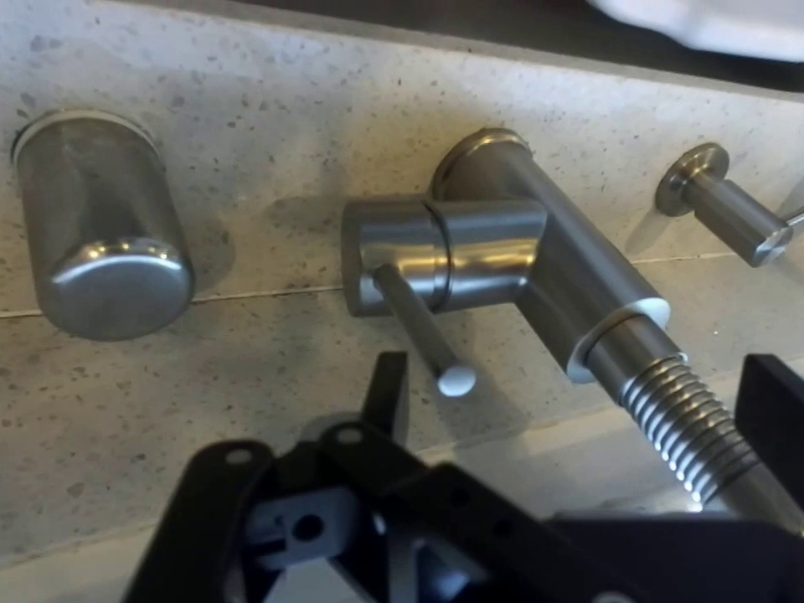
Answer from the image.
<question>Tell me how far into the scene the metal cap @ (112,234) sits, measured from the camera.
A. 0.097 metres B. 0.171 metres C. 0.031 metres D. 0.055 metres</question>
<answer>B</answer>
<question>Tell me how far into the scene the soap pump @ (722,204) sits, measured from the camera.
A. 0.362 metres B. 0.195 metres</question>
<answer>A</answer>
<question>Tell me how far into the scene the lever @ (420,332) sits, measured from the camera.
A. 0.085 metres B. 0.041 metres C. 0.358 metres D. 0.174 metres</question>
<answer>D</answer>
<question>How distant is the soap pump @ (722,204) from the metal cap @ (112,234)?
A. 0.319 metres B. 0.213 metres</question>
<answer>A</answer>
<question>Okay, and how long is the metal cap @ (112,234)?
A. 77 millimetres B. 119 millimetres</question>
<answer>A</answer>
